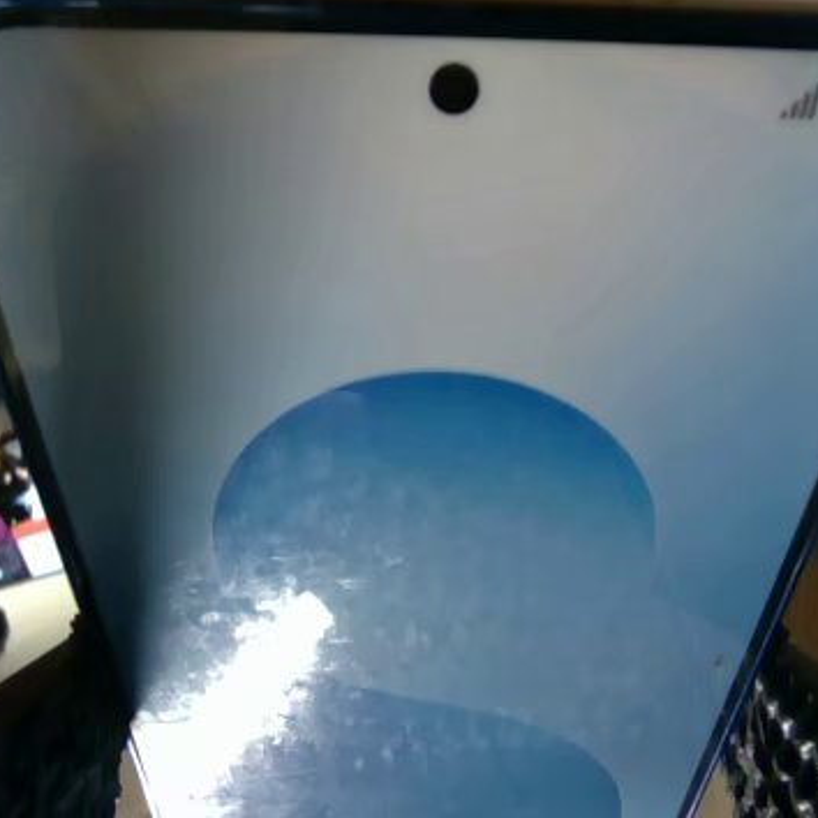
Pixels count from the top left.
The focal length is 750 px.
How far would my fingertips travel in a straight line to get to the phone? ~2 in.
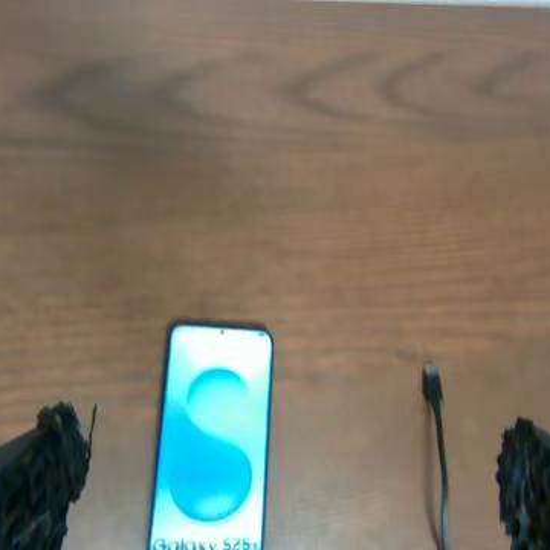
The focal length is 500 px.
How far would my fingertips travel in a straight line to get to the phone? ~10 in.
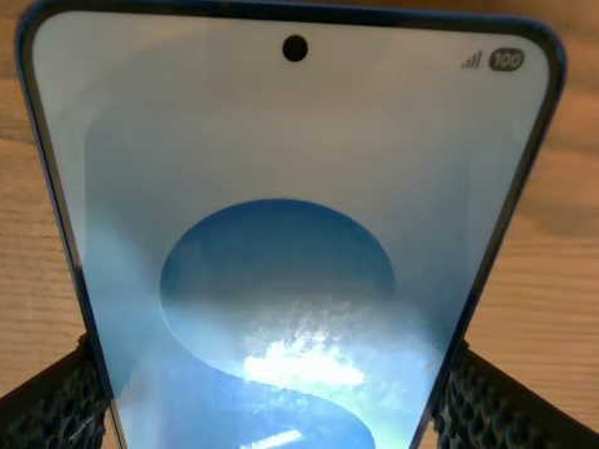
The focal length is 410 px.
How far would my fingertips travel in a straight line to get to the phone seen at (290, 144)? ~2 in.
